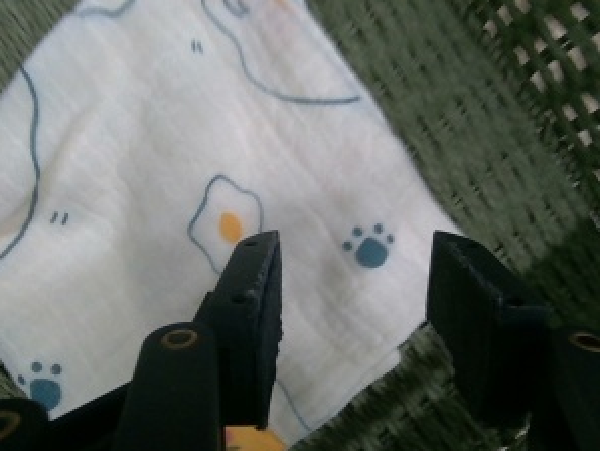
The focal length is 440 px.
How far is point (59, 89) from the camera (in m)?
0.137
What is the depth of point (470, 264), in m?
0.085
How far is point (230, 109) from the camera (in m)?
0.144
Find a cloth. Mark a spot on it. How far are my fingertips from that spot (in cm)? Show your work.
Where the fingertips would meet: pixel (355, 268), depth ≈ 11.4 cm
Cloth: pixel (184, 131), depth ≈ 14.2 cm
Forward = object depth - fingertip depth = 14.2 - 11.4 = 2.8 cm
Right of the fingertips ≈ -5.3 cm
Down from the fingertips ≈ -4.3 cm
Straight-line distance = √(forward² + right² + down²) = √(2.8² + (-5.3)² + (-4.3)²) = 7.4 cm
